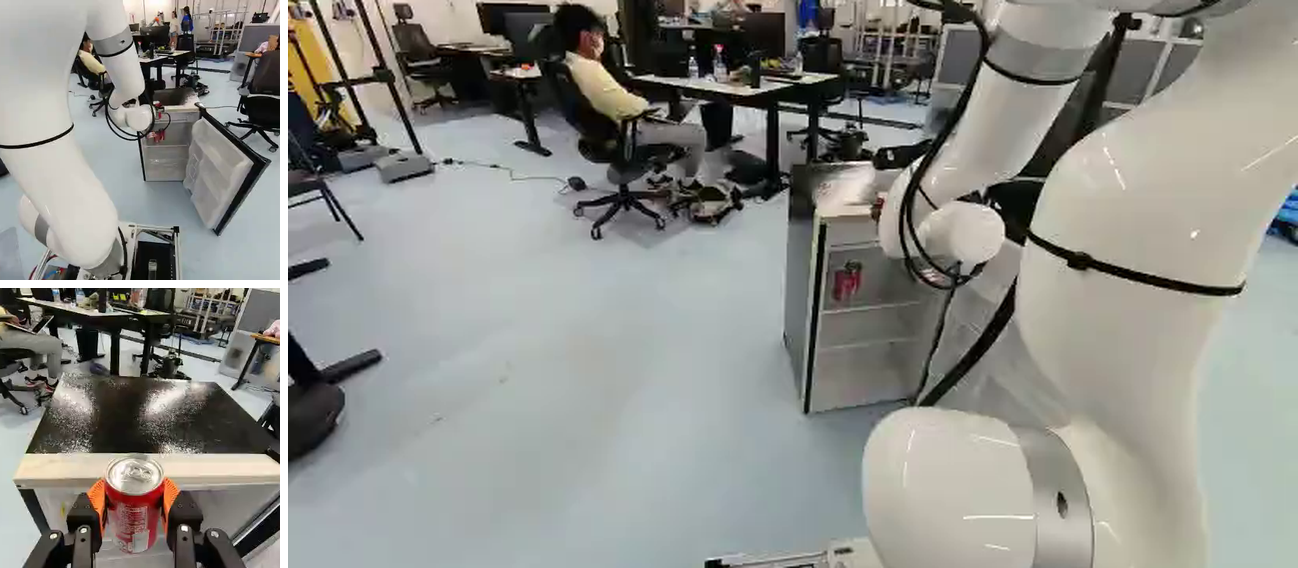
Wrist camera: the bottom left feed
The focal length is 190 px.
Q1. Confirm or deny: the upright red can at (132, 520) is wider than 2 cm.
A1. Yes.

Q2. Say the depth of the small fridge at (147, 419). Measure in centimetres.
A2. 38.4 cm.

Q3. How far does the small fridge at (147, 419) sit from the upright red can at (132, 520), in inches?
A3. 10.0 in.

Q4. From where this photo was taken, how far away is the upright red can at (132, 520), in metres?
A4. 0.170 m.

